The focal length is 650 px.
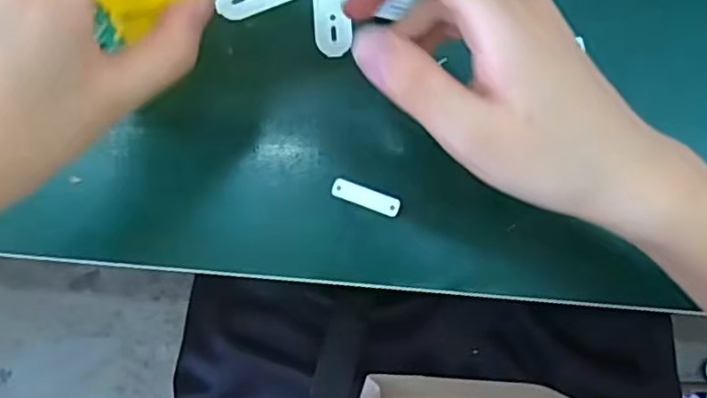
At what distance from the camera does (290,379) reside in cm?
43.3

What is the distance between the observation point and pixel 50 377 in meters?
1.086

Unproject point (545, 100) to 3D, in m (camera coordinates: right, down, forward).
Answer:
(0.065, -0.033, 0.219)

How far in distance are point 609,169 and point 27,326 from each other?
3.446ft

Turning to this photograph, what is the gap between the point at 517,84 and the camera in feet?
0.718

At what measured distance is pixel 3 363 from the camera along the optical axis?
3.484 feet

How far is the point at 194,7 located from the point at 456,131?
0.340ft

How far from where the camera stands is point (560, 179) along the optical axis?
226mm

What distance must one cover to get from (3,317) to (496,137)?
3.404 ft

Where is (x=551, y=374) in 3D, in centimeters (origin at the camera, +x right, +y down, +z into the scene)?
(13.7, 12.1, 44.9)

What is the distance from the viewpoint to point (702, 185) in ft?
0.770

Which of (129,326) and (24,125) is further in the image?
(129,326)

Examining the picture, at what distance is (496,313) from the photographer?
0.473 metres

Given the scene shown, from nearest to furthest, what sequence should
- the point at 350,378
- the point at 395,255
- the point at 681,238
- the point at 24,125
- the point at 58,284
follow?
the point at 24,125, the point at 681,238, the point at 395,255, the point at 350,378, the point at 58,284

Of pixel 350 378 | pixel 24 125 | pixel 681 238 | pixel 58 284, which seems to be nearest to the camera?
pixel 24 125

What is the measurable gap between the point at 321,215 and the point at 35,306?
86.2cm

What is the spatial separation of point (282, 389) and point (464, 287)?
0.151 metres

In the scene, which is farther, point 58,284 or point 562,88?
point 58,284

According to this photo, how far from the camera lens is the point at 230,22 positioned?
0.358 metres

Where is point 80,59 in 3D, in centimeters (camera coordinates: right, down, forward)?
(-8.7, -4.5, 21.1)

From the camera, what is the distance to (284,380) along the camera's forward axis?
434mm

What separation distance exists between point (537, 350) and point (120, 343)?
0.824m

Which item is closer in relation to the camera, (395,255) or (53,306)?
(395,255)
